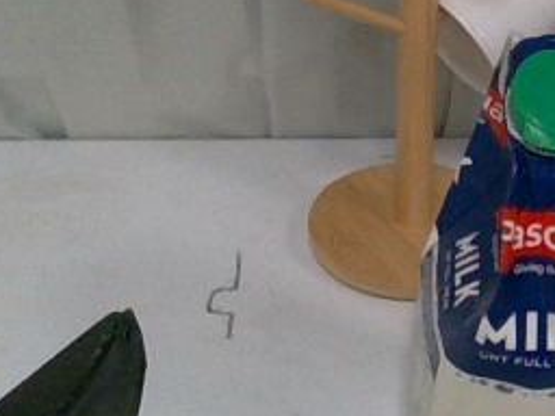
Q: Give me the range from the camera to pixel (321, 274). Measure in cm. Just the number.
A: 51.0
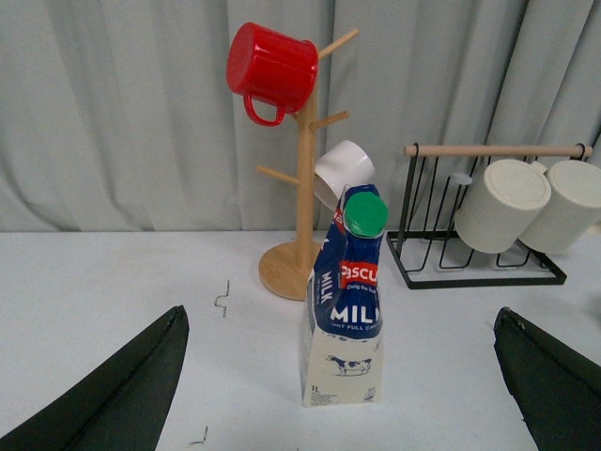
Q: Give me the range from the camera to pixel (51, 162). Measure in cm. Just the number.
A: 52.1
